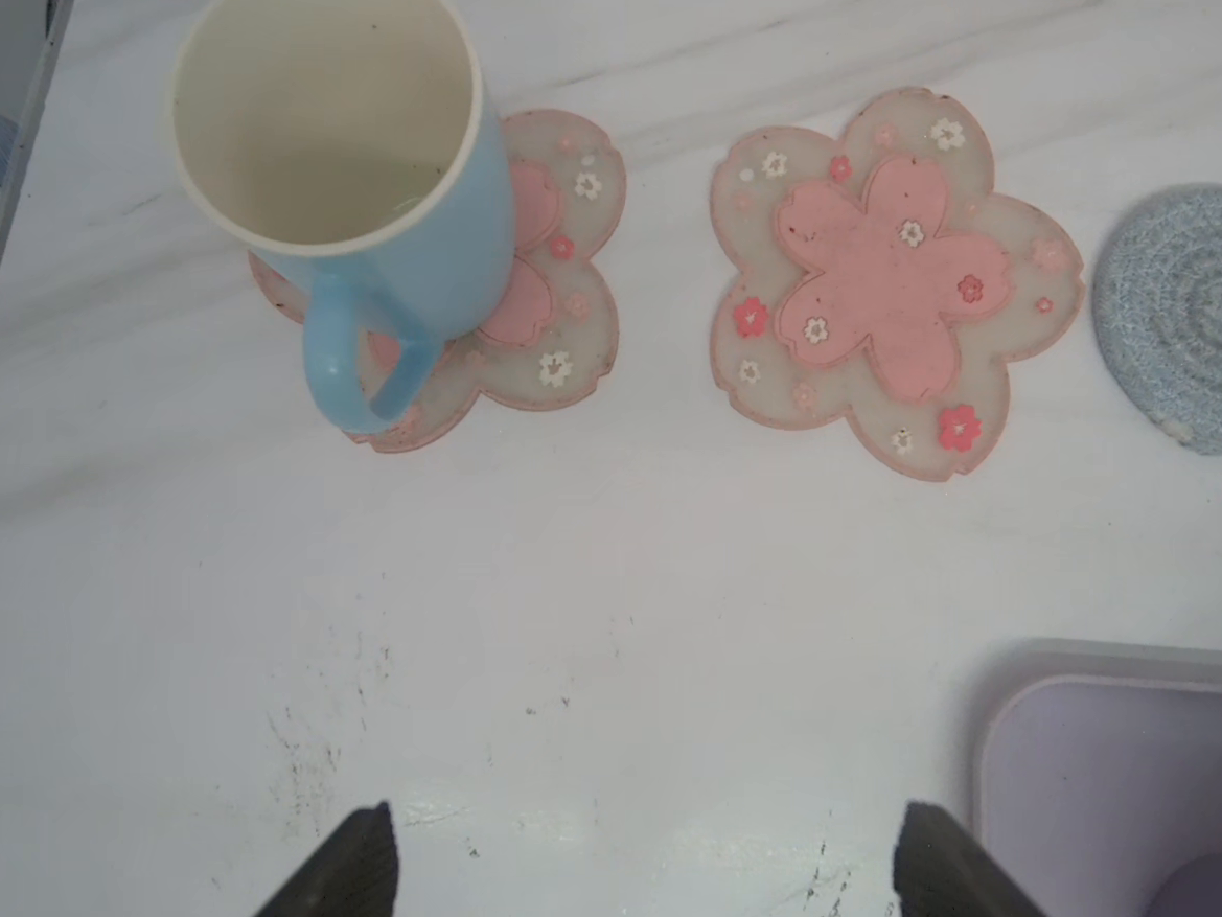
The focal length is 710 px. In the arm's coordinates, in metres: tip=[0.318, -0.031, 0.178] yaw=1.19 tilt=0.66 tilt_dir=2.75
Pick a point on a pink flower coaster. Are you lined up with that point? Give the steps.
Pink flower coaster: at (905, 281)
Going straight down, the gripper lands at: (645, 691)
Offset right in the image ~ 0.106 m
Offset up in the image ~ 0.150 m
Image right, in the arm's axes = (cos(yaw), sin(yaw)) = (cos(1.19), sin(1.19)) = (0.372, 0.928)
Image up, in the arm's axes = (-sin(yaw), cos(yaw)) = (-0.928, 0.372)
Move = offset right * image right + offset up * image up = 0.106 * (0.372, 0.928) + 0.150 * (-0.928, 0.372) = (-0.100, 0.154) m
Target = tip + move = (0.318, -0.031) + (-0.100, 0.154) = (0.218, 0.123) m
Distance to move = sqrt((-0.100)**2 + 0.154**2) = 0.184 m
Lined up (within 0.02 m)? 0.184 >= 0.02, so no
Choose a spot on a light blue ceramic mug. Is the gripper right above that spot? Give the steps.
Light blue ceramic mug: at (335, 124)
Going straight down, the gripper lands at: (645, 691)
Offset right in the image ~ -0.103 m
Offset up in the image ~ 0.176 m
Image right, in the arm's axes = (cos(yaw), sin(yaw)) = (cos(1.19), sin(1.19)) = (0.372, 0.928)
Image up, in the arm's axes = (-sin(yaw), cos(yaw)) = (-0.928, 0.372)
Move = offset right * image right + offset up * image up = -0.103 * (0.372, 0.928) + 0.176 * (-0.928, 0.372) = (-0.202, -0.030) m
Target = tip + move = (0.318, -0.031) + (-0.202, -0.030) = (0.116, -0.061) m
Distance to move = sqrt((-0.202)**2 + (-0.030)**2) = 0.204 m
Lined up (within 0.02 m)? 0.204 >= 0.02, so no
